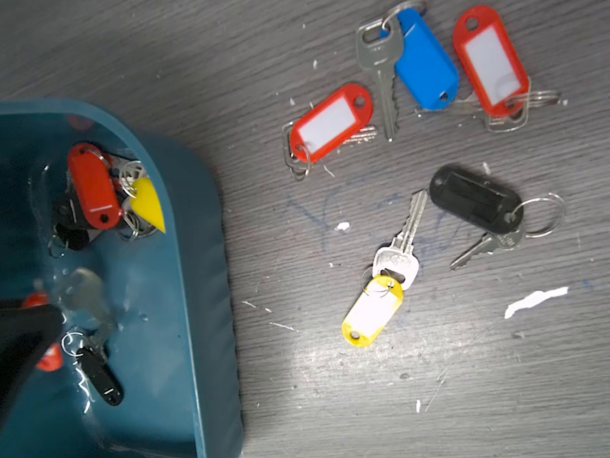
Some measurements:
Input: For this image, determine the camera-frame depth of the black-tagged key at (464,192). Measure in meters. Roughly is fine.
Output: The black-tagged key at (464,192) sits about 0.19 m away.
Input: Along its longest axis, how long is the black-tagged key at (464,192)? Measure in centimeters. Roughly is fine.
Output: 5 cm.
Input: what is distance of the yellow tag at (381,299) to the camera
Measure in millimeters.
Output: The depth is 214 mm.
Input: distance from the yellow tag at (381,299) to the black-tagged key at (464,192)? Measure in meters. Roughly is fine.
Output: Looks like 0.07 m.
